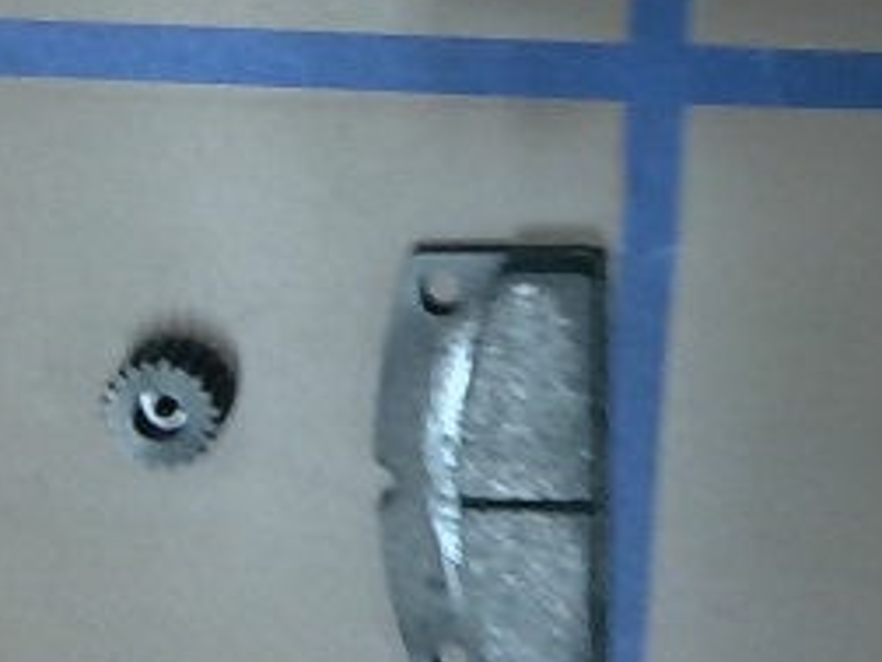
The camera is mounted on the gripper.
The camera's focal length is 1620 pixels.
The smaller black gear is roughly 0.02 m across.
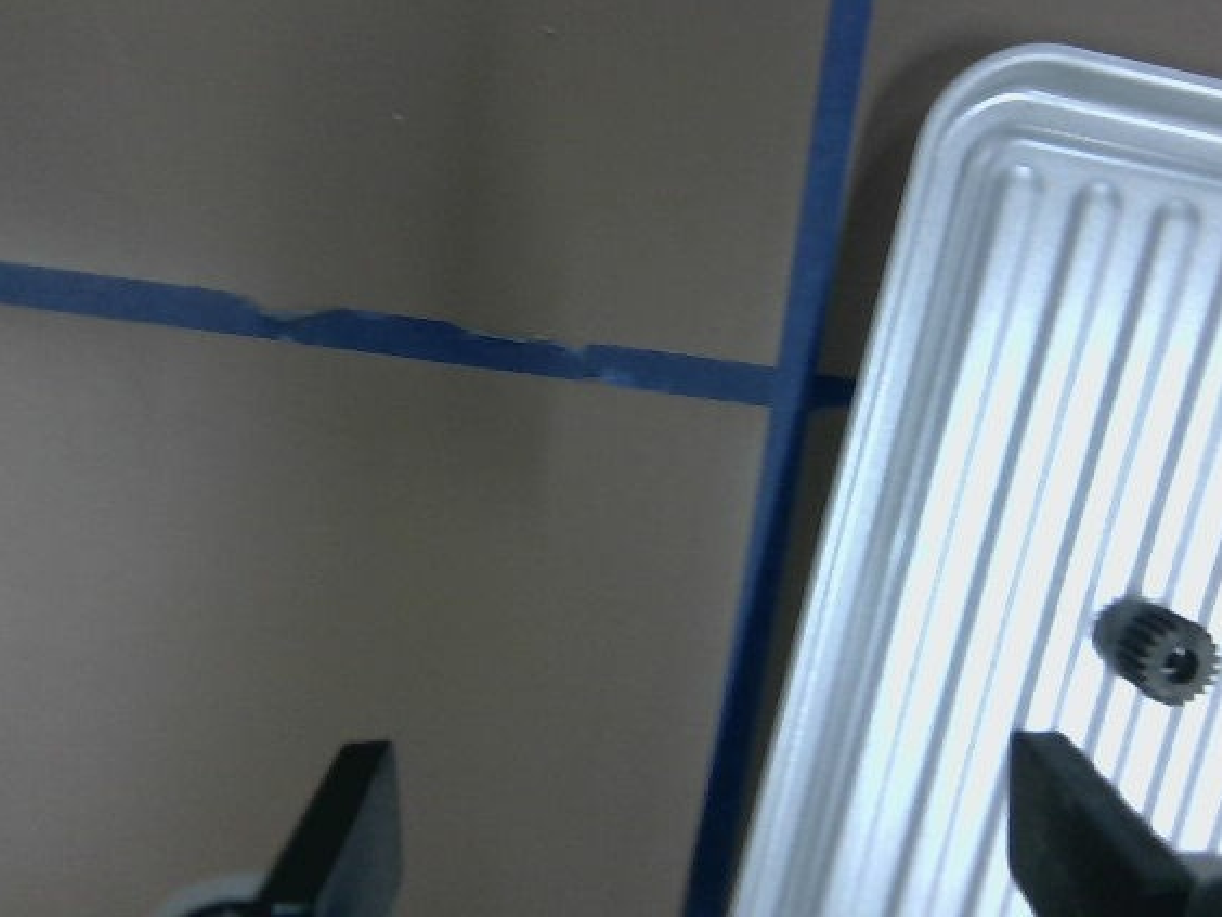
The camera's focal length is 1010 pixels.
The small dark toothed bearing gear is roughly 0.02 m across.
